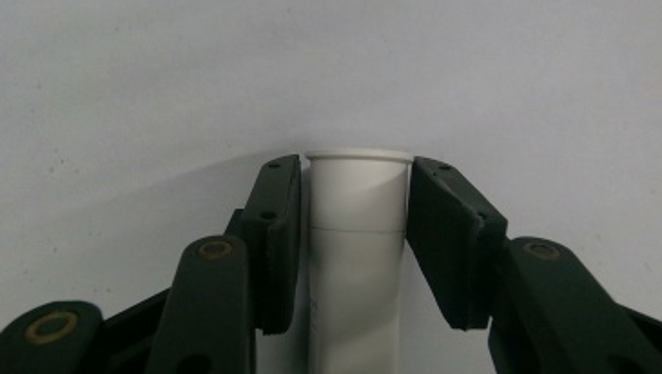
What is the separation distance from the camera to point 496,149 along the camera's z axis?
0.386ft

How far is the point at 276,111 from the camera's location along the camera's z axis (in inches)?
4.34

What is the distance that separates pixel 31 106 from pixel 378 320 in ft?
0.342

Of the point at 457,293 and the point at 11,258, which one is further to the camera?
the point at 11,258

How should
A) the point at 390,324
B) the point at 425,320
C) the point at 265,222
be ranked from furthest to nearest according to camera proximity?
1. the point at 425,320
2. the point at 390,324
3. the point at 265,222

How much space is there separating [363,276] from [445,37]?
0.076 metres

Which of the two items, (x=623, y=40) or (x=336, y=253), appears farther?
(x=623, y=40)

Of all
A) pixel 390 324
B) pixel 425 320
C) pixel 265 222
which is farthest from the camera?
pixel 425 320

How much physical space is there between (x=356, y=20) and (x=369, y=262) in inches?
2.75

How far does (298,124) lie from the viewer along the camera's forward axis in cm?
11.1

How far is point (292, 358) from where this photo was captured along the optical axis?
0.109 meters

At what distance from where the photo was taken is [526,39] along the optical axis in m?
0.120

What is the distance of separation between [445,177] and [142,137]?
7.9 centimetres

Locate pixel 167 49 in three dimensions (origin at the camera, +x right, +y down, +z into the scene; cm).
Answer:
(-4.5, -3.8, 10.7)

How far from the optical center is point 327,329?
90 millimetres

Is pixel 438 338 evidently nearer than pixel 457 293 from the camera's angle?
No

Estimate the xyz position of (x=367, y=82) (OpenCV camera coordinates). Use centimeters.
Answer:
(1.0, -3.0, 11.4)

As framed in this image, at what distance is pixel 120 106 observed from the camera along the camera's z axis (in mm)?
105

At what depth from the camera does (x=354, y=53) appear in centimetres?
11.4

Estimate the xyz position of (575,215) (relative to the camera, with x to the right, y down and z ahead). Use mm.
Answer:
(75, 9, 120)

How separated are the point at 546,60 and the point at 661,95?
40mm

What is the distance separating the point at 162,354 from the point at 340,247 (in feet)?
0.159

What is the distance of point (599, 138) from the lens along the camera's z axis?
0.400ft
